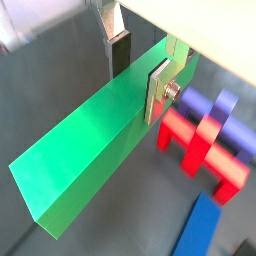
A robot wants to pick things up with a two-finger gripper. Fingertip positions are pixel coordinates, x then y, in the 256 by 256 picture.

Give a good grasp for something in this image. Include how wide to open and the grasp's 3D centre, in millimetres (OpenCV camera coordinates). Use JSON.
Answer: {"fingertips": [[197, 120], [204, 167]], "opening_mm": 78, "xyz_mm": [136, 18, 280]}

